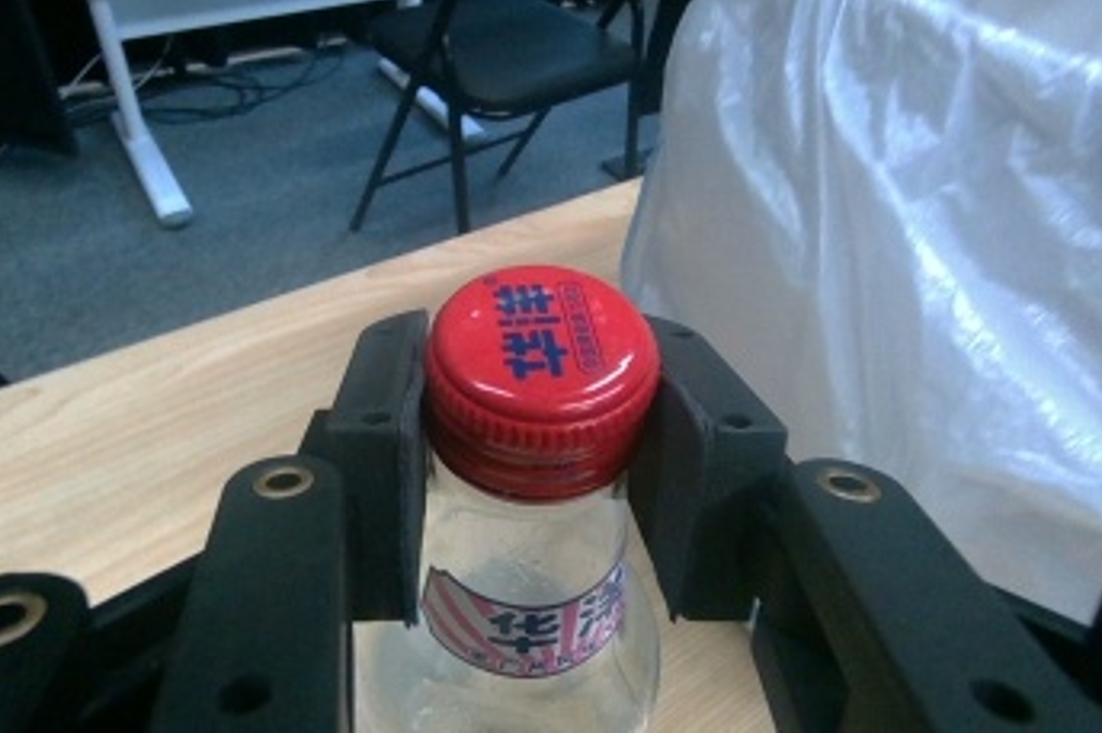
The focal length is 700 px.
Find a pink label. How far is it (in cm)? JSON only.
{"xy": [520, 641], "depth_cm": 9.7}
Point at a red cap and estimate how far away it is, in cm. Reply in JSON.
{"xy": [542, 353], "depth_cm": 8.8}
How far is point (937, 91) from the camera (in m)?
0.15
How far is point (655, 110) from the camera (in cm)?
162.4
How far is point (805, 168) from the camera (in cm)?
17.0
